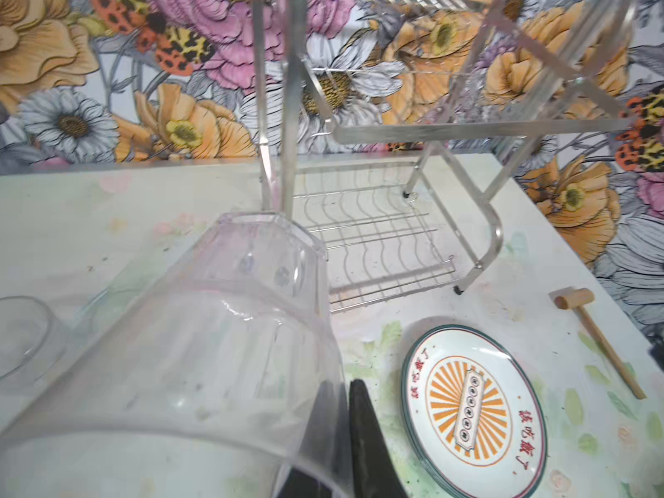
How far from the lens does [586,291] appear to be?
52.9 cm

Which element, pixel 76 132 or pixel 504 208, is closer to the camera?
pixel 76 132

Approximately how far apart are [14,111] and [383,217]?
2.105 feet

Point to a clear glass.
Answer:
[178, 344]

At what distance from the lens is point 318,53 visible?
1.650ft

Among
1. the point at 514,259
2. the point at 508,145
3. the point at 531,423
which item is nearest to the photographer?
the point at 531,423

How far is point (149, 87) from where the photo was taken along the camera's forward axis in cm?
47.7

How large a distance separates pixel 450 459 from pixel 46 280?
22.97 inches

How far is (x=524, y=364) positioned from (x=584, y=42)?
0.678m

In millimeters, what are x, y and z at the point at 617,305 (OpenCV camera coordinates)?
(589, 108, 556)

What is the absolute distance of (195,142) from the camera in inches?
22.63

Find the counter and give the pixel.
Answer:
(62,216)

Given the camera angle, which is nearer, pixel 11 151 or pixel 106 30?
pixel 106 30

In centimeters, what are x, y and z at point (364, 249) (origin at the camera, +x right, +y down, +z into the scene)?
(6.3, -0.1, 52.7)

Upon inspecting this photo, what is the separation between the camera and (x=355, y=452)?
2.68 inches

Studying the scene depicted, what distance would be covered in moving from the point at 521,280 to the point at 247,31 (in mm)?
658

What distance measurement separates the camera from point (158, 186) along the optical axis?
0.526 m

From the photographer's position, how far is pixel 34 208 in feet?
1.514

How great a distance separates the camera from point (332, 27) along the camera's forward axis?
18.72 inches
